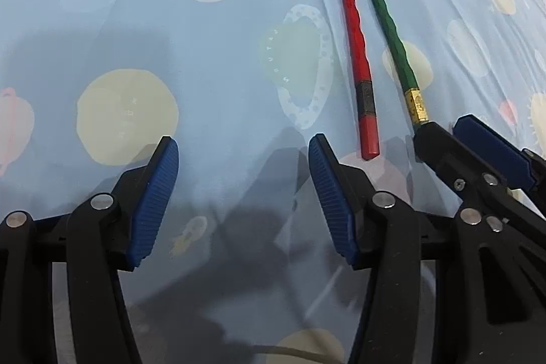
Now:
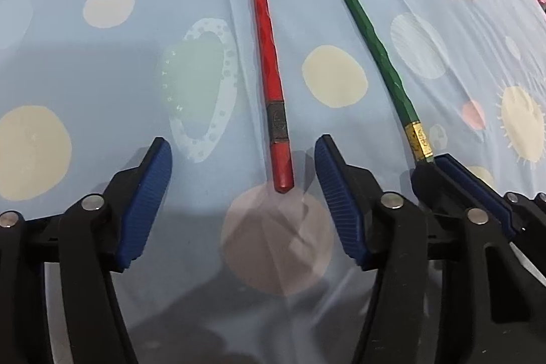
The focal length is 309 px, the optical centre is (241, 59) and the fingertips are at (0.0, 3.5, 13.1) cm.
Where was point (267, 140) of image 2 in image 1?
[356, 114]
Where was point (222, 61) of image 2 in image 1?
[318, 43]
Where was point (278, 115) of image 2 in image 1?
[367, 92]
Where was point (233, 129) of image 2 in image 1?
[331, 102]
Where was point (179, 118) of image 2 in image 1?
[286, 88]
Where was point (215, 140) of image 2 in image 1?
[317, 111]
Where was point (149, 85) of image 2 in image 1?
[255, 57]
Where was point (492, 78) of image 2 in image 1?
[524, 83]
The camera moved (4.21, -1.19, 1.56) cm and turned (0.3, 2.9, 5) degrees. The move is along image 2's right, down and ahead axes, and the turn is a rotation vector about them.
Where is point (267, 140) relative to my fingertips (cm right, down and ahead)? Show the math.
In image 1: (356, 114)
Lens distortion: too large to triangulate
Estimated depth ~ 13.1 cm
Right of the camera = (x - centre x) * depth / focal length = (267 - 241) * 13.1 / 309 = 1.1 cm
Down from the camera = (y - centre y) * depth / focal length = (140 - 59) * 13.1 / 309 = 3.4 cm
From the fingertips = (right, down, depth) - fingertips = (1.1, 3.4, 13.1) - (0.0, 3.5, 13.1) = (1.1, -0.1, 0.0) cm
Between the fingers? yes
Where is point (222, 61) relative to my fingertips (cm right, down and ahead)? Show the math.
In image 1: (318, 43)
Lens distortion: small
With the camera's turn undone = (318, 43) rotated by (-0.3, -2.9, -5) degrees = (300, 39)
Parallax in x = 300 - 222 = 78 px
Pixels from centre = 300 - 241 = 59 px
Depth = (focal length * move right - pixels from centre * move ahead) / parallax = (309 * 4.21 - 59 * 1.56) / 78 = (1300.89 - 92.04) / 78 = 1208.85 / 78 = 15.5 cm
Right of the camera = (x - centre x) * depth / focal length = (222 - 241) * 15.5 / 309 = -1.0 cm
Down from the camera = (y - centre y) * depth / focal length = (61 - 59) * 15.5 / 309 = 0.1 cm
From the fingertips = (right, down, depth) - fingertips = (-1.0, 0.1, 15.5) - (0.0, 3.5, 13.1) = (-1.0, -3.4, 2.4) cm
Between the fingers? no
